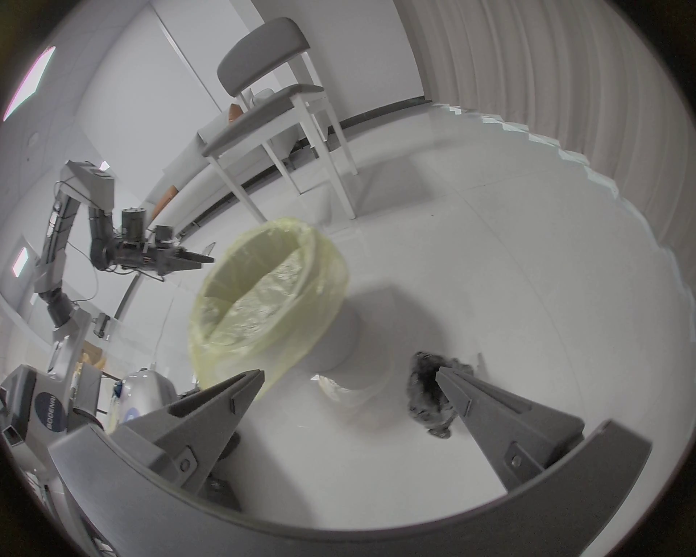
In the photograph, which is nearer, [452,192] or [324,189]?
[452,192]

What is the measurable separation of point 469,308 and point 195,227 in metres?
2.498

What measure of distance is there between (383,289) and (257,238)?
0.290 metres

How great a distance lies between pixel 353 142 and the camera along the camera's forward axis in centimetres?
122.3

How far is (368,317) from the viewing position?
1.340ft

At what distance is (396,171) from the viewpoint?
0.729 metres

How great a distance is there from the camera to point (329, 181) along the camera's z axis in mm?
910

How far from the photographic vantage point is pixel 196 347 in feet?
0.657

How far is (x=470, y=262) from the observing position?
380 mm

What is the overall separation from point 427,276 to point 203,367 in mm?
440

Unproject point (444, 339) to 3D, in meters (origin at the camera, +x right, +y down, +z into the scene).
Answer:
(0.184, 0.113, 0.318)

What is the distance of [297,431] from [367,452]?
5.89 inches

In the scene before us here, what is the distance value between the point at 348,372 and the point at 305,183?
3.453 ft

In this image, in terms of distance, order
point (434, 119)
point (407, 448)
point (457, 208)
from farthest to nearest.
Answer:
point (434, 119) → point (457, 208) → point (407, 448)

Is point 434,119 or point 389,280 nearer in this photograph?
point 389,280

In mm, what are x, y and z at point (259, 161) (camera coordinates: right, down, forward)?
(-660, -888, 1191)

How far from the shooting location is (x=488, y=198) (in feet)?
1.504

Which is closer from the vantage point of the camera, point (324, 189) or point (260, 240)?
point (260, 240)

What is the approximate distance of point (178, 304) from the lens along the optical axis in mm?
871

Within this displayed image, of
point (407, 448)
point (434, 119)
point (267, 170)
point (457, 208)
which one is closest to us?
point (407, 448)

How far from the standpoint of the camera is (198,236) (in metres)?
1.458

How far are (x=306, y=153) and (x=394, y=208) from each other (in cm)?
142.7

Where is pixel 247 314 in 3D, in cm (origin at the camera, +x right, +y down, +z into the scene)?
(-11.6, 4.1, 20.1)
